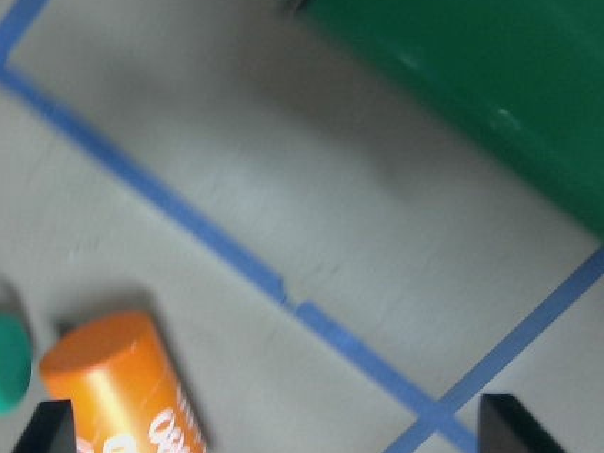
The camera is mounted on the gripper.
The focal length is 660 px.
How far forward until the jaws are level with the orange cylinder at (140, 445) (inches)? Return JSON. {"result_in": 4.0}
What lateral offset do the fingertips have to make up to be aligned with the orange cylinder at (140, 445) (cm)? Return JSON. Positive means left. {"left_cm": 4.4}
